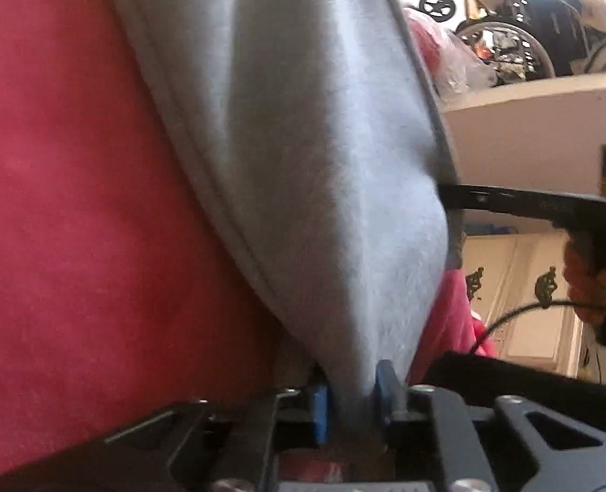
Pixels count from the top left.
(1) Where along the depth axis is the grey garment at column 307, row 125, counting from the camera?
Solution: I'd estimate 139 mm.
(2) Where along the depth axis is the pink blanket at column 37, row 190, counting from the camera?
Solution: I'd estimate 101 mm.
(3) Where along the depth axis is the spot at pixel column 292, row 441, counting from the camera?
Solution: I'd estimate 90 mm.
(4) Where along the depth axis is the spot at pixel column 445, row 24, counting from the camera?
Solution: I'd estimate 1504 mm.
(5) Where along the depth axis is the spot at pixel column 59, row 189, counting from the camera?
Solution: I'd estimate 106 mm.
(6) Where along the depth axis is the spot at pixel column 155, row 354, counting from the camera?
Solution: I'd estimate 126 mm.
